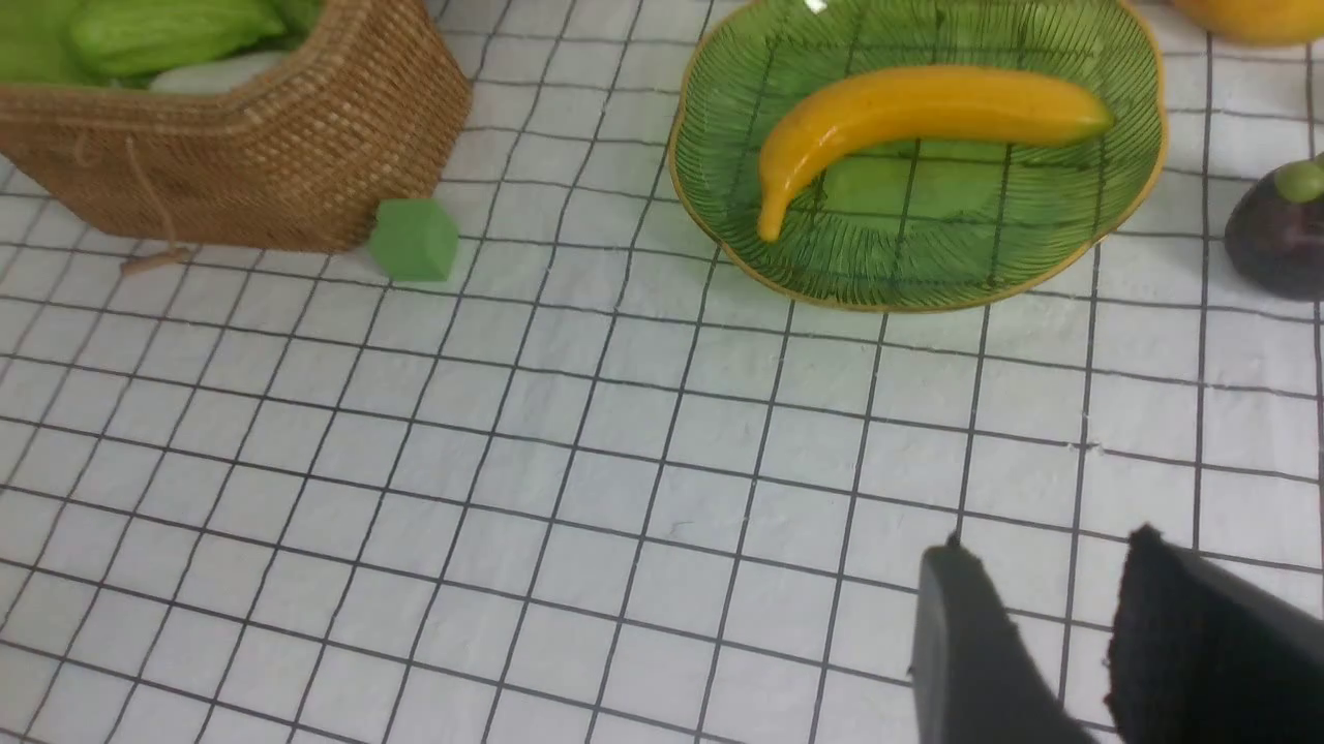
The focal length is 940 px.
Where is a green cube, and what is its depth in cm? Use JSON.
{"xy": [416, 236], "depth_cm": 52.6}
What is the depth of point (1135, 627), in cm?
10.8
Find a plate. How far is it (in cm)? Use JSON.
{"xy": [935, 223], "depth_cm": 50.1}
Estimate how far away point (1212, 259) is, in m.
0.459
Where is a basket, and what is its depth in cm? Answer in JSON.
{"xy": [260, 166], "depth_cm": 49.5}
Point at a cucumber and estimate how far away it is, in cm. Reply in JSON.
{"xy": [140, 37], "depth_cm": 58.1}
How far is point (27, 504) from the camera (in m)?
0.546
